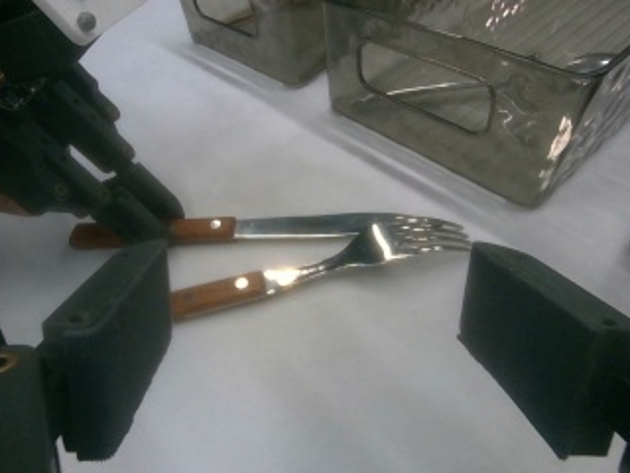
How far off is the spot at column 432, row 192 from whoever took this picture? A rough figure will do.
About 24 cm
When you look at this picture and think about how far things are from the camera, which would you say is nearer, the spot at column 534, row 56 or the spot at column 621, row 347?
The spot at column 621, row 347
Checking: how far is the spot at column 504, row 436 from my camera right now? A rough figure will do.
About 16 cm
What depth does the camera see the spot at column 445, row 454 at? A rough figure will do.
About 16 cm
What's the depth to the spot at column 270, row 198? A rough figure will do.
About 25 cm
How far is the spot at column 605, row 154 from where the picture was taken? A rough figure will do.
About 25 cm
